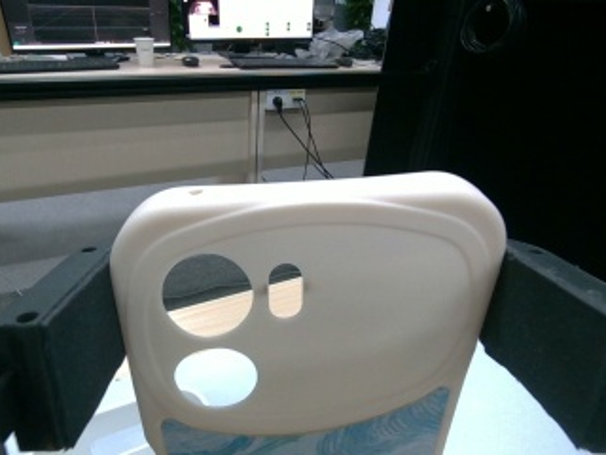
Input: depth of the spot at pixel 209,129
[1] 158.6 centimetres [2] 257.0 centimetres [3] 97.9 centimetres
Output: [1]
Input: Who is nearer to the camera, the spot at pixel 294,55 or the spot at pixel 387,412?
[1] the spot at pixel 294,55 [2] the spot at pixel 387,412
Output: [2]
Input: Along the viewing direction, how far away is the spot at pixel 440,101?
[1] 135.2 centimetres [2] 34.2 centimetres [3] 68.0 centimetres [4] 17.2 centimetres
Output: [1]
